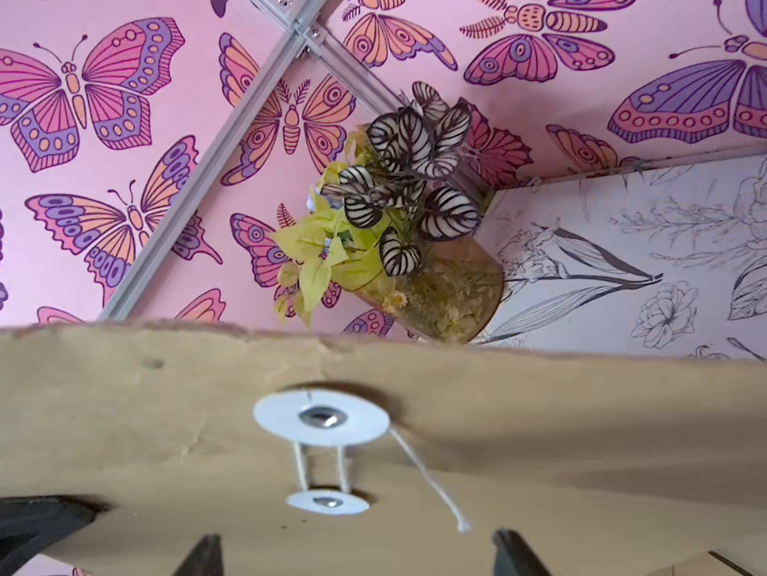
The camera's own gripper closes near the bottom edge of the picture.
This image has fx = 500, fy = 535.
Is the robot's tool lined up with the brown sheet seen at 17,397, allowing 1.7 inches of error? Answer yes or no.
no
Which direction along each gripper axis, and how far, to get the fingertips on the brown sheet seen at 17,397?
left: 2.4 inches / up: 1.2 inches / forward: 0.3 inches
